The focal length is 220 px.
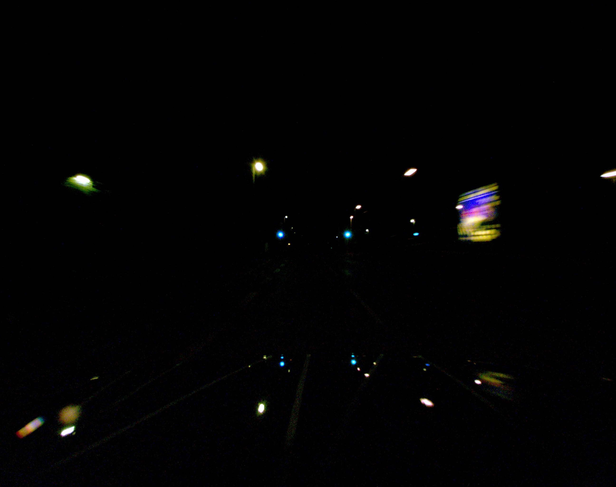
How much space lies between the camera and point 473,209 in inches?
254

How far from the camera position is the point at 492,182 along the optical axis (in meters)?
5.70

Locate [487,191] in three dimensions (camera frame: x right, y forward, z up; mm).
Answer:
(4858, 5897, 1484)

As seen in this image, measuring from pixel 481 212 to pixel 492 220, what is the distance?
0.47 meters

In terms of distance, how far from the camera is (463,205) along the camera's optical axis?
683 centimetres

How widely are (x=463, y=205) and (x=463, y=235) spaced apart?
0.96 meters

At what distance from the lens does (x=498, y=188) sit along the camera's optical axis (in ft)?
18.2

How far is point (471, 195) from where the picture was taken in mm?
6476

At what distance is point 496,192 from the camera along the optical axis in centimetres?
556

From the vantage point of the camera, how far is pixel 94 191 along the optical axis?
17.1m

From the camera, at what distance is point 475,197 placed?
6.32 metres

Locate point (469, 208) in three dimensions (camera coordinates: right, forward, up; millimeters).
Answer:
(4821, 6514, 1129)

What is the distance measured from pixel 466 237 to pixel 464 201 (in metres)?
1.13

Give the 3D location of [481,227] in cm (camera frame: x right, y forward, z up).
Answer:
(486, 611, 52)

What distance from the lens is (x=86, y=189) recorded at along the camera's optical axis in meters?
16.4
